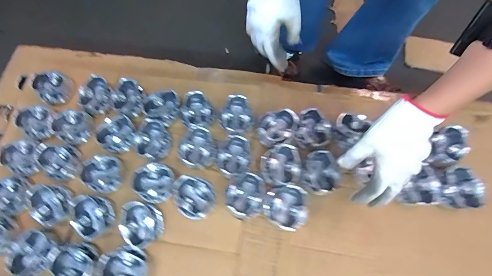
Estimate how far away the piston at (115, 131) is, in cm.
58.9
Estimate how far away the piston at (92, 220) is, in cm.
53.2
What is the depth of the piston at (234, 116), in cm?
57.9
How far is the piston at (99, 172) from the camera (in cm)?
55.5
